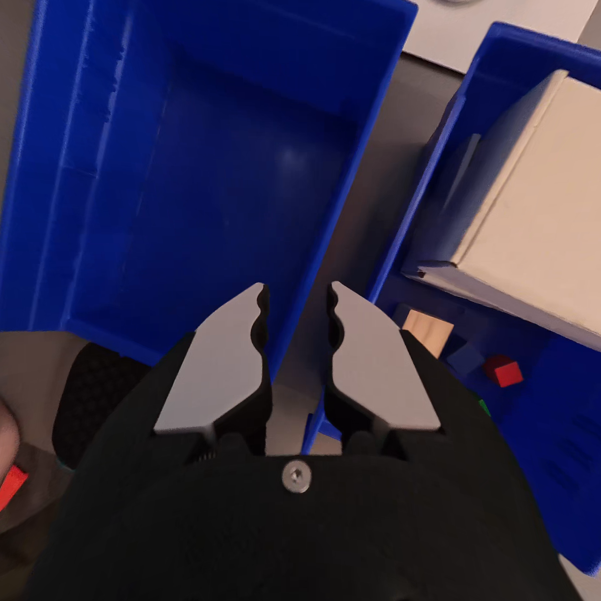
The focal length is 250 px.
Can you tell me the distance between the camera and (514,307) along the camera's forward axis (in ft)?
0.55

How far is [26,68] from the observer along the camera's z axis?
15.4 cm

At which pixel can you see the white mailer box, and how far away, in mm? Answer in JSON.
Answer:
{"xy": [536, 201], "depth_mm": 132}

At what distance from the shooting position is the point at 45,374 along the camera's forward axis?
308mm

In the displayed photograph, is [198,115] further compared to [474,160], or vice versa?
[198,115]

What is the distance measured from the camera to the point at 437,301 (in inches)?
9.91

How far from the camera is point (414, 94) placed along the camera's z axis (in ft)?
0.75

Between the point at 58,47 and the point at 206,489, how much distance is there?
10.50 inches

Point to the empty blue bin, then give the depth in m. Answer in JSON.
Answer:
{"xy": [195, 169], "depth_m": 0.250}

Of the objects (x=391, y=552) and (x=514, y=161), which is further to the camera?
(x=514, y=161)

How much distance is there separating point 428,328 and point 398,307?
0.123 feet

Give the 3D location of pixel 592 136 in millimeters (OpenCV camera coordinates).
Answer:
(146, -82, 126)

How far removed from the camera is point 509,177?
13.2cm

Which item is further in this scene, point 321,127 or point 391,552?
point 321,127

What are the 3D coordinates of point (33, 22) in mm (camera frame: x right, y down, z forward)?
(-157, -163, 148)

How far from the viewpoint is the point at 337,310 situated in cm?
10.6

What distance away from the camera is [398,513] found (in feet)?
0.15

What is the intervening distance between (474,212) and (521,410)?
0.745 feet

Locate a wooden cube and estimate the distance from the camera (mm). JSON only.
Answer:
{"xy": [426, 330], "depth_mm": 217}

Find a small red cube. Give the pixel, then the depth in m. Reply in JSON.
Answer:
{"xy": [504, 370], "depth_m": 0.234}

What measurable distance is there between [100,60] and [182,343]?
23.8cm
